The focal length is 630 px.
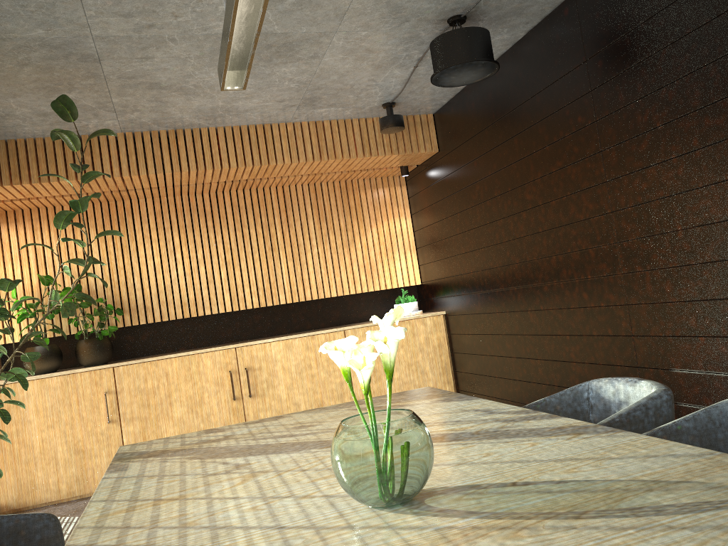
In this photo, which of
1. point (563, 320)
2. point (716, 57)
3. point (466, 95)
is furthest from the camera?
point (466, 95)

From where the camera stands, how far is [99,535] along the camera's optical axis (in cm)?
188

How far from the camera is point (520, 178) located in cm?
553

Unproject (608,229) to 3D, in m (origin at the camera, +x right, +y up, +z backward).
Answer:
(1.75, 0.31, -4.50)

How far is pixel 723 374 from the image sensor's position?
3710 mm

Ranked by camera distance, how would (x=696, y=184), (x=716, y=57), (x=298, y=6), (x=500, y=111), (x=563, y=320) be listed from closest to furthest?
1. (x=716, y=57)
2. (x=696, y=184)
3. (x=298, y=6)
4. (x=563, y=320)
5. (x=500, y=111)

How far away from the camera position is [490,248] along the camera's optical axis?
6220 millimetres

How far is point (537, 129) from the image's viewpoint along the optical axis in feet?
17.0

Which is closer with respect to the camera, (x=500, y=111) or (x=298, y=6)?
(x=298, y=6)

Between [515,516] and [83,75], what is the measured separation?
4.52 metres

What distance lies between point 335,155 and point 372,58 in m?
1.67

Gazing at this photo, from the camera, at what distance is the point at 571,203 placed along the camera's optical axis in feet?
16.0

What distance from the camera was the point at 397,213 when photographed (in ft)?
26.5

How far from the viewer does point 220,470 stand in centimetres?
248

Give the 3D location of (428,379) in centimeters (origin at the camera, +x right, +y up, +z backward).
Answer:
(75, -124, -735)

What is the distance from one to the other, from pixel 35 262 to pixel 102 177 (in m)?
1.56

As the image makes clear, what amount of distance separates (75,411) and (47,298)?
136 centimetres

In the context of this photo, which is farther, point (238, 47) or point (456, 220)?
point (456, 220)

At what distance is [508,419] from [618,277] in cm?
226

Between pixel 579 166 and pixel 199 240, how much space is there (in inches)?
174

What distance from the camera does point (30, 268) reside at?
7.03 metres

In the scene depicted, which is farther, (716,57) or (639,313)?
(639,313)

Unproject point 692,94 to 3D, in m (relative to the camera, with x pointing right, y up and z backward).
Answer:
(1.91, 1.04, -3.65)
